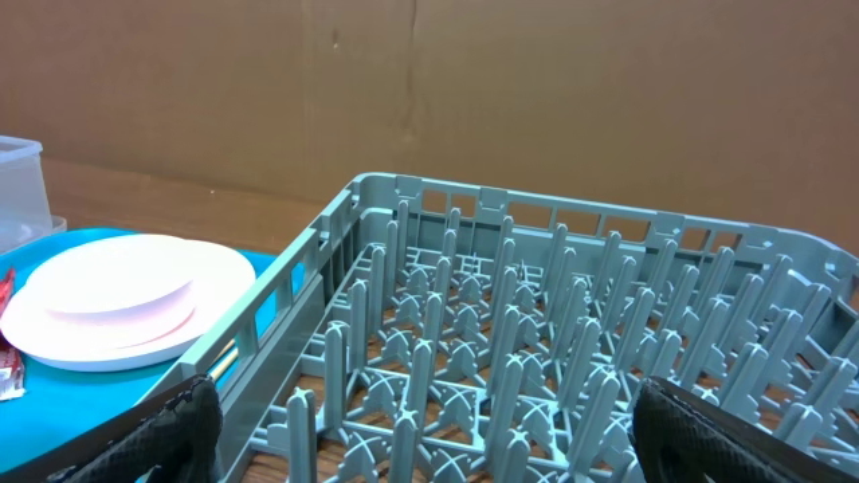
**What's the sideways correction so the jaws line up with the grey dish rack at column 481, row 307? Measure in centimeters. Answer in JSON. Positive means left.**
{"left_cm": -5}

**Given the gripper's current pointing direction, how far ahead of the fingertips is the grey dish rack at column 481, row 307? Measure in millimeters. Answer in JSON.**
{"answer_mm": 286}

